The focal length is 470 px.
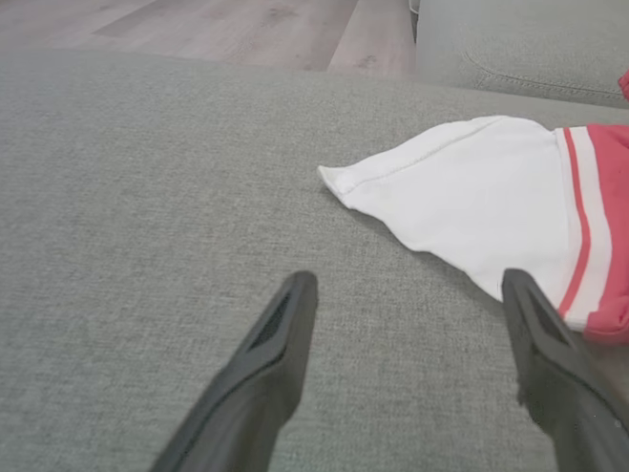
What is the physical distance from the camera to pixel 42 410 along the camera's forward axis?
14.4 cm

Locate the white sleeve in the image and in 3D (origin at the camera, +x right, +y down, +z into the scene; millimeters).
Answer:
(463, 198), at (69, -18, 208)

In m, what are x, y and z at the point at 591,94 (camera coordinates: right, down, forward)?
(0.316, -0.165, 0.489)

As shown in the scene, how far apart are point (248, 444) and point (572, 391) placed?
0.170 ft

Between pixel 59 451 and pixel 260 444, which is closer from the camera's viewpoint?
pixel 260 444

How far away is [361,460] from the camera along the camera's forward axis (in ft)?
0.41

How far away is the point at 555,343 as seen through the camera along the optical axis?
7.7cm

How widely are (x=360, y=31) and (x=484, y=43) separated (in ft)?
4.21

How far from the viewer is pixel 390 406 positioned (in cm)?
13.7

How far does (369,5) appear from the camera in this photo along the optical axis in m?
2.05

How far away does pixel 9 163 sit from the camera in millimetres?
246

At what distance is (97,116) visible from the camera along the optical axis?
288 millimetres

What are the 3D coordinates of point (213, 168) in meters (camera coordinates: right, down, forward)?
(-0.047, -0.032, 0.236)

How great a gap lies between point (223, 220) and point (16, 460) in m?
0.10

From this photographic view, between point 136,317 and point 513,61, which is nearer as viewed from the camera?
point 136,317

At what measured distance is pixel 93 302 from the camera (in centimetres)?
17.3

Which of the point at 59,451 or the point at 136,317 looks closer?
the point at 59,451

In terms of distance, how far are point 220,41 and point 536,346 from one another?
1.64 meters
